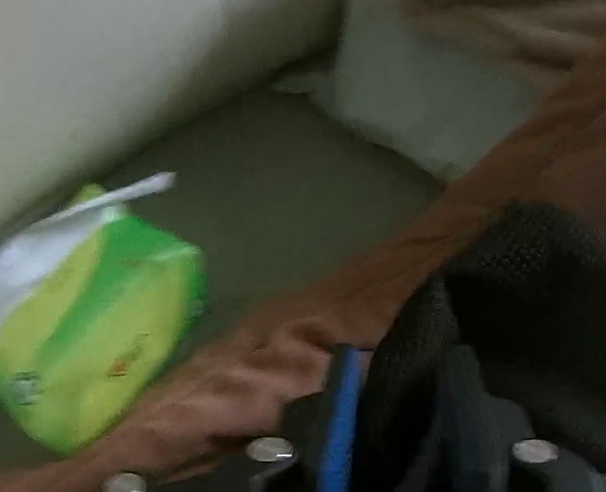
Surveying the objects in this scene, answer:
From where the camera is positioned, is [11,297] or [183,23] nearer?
[11,297]

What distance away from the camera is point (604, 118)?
0.226m

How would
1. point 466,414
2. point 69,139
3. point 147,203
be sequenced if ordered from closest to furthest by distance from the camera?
point 466,414 < point 69,139 < point 147,203

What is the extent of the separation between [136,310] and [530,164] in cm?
22.8

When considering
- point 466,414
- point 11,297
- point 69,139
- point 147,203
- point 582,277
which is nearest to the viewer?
point 466,414

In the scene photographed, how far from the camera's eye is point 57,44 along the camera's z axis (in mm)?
217

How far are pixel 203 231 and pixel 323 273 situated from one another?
3.31 inches

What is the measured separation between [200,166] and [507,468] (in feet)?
1.030

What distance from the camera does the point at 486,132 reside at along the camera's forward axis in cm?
28.2

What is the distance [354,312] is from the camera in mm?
260

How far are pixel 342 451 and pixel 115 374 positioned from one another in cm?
17.1

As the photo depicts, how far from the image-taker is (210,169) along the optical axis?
0.347 metres

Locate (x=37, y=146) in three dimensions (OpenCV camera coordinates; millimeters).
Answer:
(-158, -55, 245)

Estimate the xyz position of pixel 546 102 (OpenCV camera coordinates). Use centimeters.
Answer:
(14.1, -8.5, 24.6)

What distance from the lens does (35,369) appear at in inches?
7.36

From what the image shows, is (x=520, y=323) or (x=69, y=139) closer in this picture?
(x=520, y=323)

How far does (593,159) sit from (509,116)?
0.060 meters

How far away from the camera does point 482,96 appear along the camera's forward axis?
276 mm

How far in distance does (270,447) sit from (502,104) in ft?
0.847

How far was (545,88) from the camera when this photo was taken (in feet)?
0.816

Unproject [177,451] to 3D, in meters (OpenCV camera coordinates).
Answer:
(-0.063, 0.096, 0.208)

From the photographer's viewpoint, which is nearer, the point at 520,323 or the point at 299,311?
the point at 520,323

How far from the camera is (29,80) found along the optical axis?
217mm
